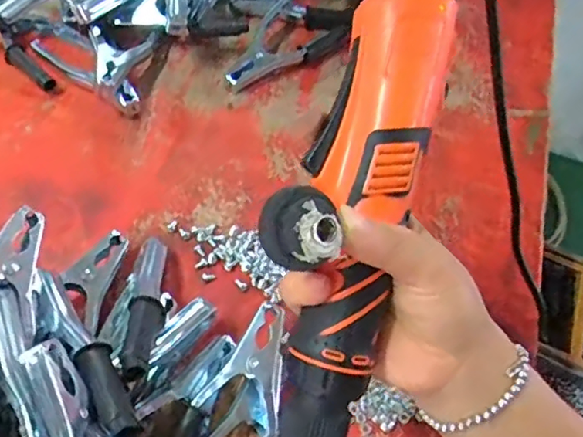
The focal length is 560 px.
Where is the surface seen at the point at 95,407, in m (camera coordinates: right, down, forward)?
(-0.116, 0.111, 0.329)

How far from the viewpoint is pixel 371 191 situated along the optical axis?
248 millimetres

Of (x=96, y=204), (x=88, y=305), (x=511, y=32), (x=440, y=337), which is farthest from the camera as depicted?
(x=511, y=32)

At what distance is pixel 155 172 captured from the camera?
54.3 centimetres

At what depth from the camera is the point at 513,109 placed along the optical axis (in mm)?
632

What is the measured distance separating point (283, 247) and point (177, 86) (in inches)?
17.02

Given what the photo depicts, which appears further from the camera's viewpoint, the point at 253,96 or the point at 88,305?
the point at 253,96

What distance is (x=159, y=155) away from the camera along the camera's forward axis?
1.818 ft

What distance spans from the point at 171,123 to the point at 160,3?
5.36 inches

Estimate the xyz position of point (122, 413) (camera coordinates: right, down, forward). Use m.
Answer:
(-0.100, 0.115, 0.331)

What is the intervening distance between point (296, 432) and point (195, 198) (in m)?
0.31

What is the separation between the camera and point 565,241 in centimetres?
178.0

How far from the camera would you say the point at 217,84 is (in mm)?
602

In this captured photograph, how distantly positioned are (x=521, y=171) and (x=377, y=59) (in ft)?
1.28

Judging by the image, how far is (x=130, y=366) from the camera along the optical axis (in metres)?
0.36

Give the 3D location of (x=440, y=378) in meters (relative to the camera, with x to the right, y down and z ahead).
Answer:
(0.071, 0.077, 0.268)

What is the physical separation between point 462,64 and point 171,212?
14.98 inches

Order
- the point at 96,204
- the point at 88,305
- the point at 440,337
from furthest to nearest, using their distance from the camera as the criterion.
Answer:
the point at 96,204, the point at 88,305, the point at 440,337

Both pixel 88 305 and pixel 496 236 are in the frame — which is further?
pixel 496 236

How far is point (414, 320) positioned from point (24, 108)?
0.48 metres

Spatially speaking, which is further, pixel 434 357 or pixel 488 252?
pixel 488 252

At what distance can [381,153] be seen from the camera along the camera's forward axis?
0.812 feet

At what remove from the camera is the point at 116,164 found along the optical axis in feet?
1.79
